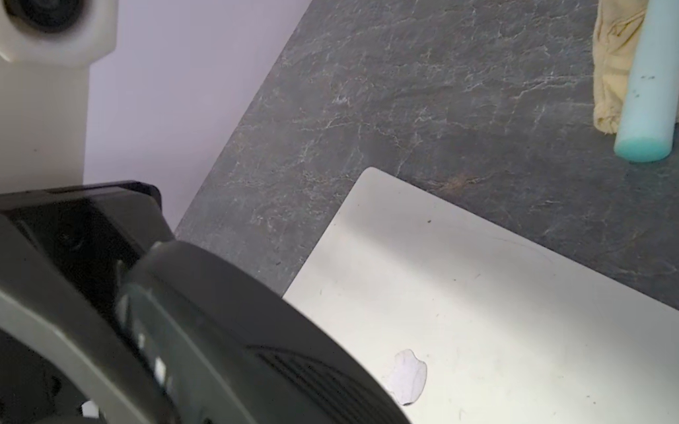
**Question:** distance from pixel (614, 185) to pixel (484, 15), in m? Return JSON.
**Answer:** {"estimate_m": 0.205}

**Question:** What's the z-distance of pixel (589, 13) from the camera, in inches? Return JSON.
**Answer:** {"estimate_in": 13.1}

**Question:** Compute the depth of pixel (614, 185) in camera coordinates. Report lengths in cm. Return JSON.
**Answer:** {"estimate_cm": 26.1}

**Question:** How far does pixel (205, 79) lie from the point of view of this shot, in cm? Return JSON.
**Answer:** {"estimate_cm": 63.7}

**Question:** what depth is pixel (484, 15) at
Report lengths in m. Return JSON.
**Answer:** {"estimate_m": 0.406}

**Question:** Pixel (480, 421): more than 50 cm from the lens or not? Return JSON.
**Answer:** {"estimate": false}

